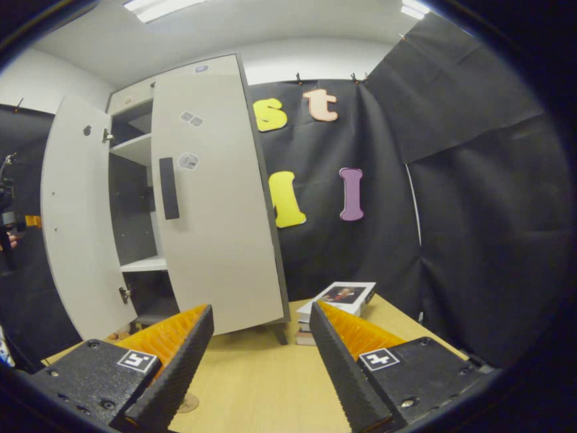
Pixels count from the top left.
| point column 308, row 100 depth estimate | 43.0 inches |
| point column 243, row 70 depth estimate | 20.9 inches |
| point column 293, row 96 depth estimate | 43.4 inches |
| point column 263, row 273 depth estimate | 19.6 inches |
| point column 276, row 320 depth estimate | 20.1 inches |
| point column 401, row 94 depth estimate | 33.3 inches |
